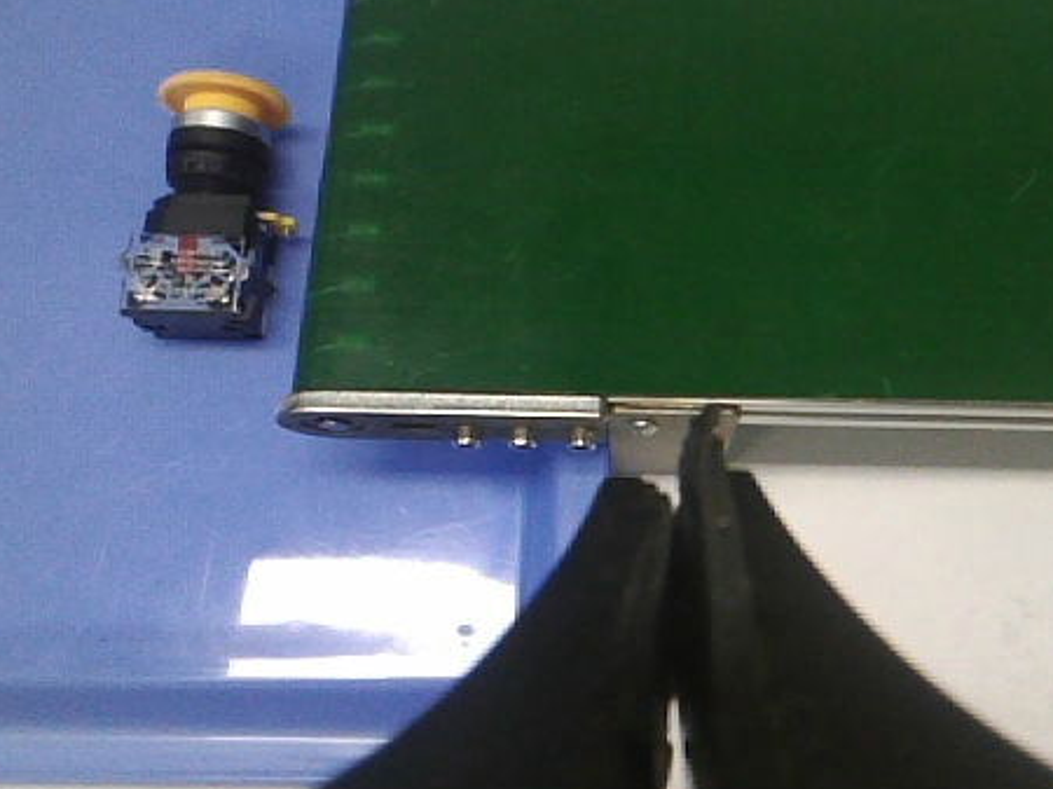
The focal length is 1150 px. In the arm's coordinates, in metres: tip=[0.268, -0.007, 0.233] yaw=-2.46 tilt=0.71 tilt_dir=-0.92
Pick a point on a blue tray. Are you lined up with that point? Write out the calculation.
Blue tray: at (183, 588)
Where the gripper would land if lowered straight down: (629, 682)
Offset right in the picture ≈ -0.120 m
Offset up in the picture ≈ 0.022 m
Picture right, in the arm's axes = (cos(yaw), sin(yaw)) = (cos(-2.46), sin(-2.46)) = (-0.777, -0.630)
Picture up, in the arm's axes = (-sin(yaw), cos(yaw)) = (0.630, -0.777)
Move = offset right × picture right + offset up × picture up = -0.120 × (-0.777, -0.630) + 0.022 × (0.630, -0.777) = (0.107, 0.059) m
New position = tip + move = (0.268, -0.007) + (0.107, 0.059) = (0.375, 0.052) m
Distance to move = √(0.107² + 0.059²) = 0.122 m
Lined up (within 0.02 m)? 0.122 ≥ 0.02, so no
